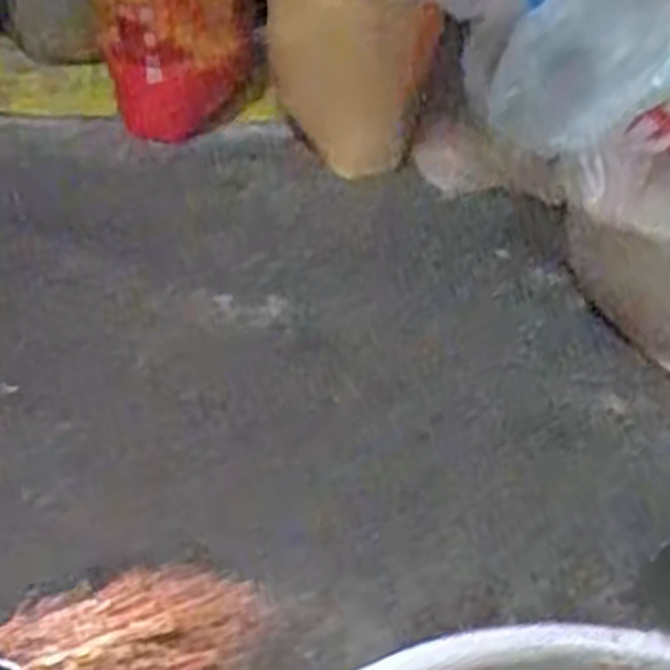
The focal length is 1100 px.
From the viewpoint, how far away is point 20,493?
1.402 metres

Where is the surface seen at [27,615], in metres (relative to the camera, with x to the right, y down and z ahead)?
(-0.146, 0.134, 0.514)

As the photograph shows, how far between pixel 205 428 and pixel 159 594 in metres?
0.881

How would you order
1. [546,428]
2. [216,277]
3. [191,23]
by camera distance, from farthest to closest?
[191,23], [216,277], [546,428]

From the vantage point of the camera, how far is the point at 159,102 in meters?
2.026

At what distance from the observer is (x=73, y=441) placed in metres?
1.400

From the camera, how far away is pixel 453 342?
4.812 ft

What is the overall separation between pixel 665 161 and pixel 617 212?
81 millimetres

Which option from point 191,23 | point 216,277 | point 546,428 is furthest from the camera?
point 191,23

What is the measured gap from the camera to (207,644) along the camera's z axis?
1.708ft

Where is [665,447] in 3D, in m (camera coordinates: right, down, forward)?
(0.396, 0.136, 1.331)

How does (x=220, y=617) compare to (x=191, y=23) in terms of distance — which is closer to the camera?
(x=220, y=617)

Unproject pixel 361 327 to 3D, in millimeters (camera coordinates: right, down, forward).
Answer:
(36, -10, 1490)

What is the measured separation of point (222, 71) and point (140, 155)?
0.375 m

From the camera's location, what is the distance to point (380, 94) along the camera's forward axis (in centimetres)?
171.0

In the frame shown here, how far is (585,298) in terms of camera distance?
1.448 meters

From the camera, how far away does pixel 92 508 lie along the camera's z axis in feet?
4.593

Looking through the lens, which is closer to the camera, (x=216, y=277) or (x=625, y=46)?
(x=625, y=46)

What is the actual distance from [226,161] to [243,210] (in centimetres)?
9.6

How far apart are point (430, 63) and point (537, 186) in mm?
286

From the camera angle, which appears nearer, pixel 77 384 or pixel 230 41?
pixel 77 384

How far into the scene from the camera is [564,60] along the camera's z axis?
4.636 feet

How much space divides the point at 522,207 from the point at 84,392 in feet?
2.090
